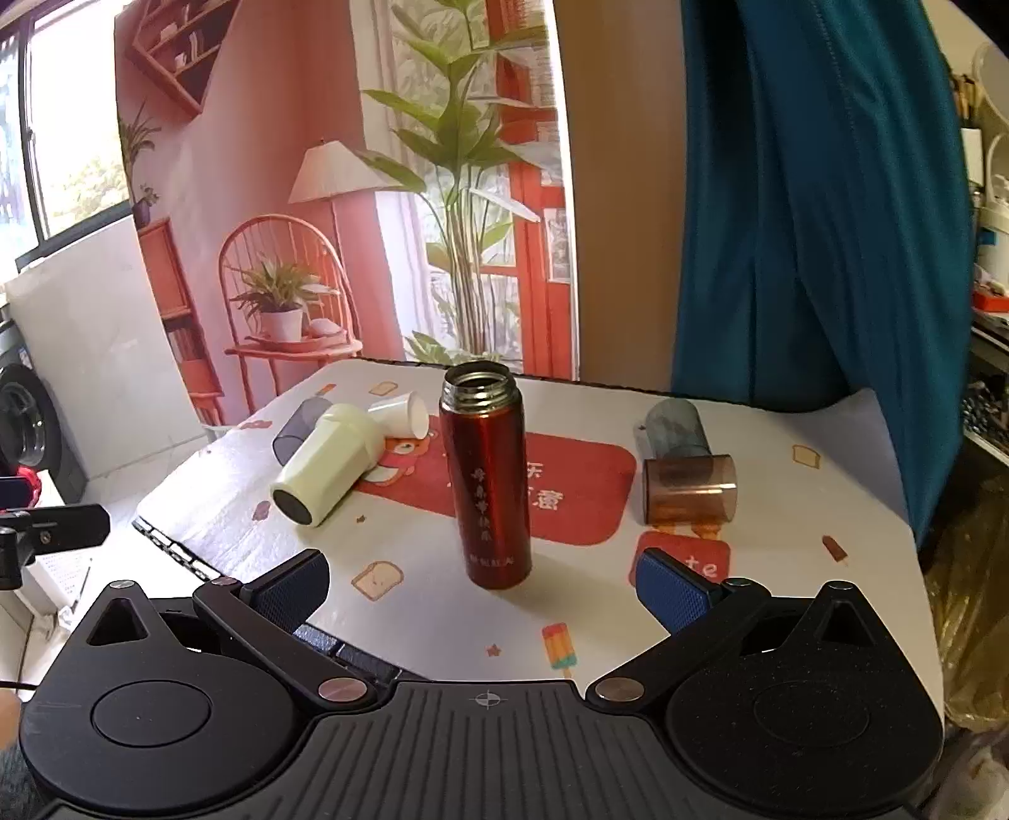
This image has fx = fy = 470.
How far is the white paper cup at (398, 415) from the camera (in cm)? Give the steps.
Real size ≈ 5.5 cm
Endpoints: (394, 396), (404, 437)
Size in pixels = √((404 - 394)² + (437 - 396)²) = 42 px
Distance = focal length × real size / size in pixels = 470 × 5.5 / 42 = 61.5 cm
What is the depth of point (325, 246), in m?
0.949
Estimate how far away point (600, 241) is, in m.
0.756
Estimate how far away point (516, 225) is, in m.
0.829
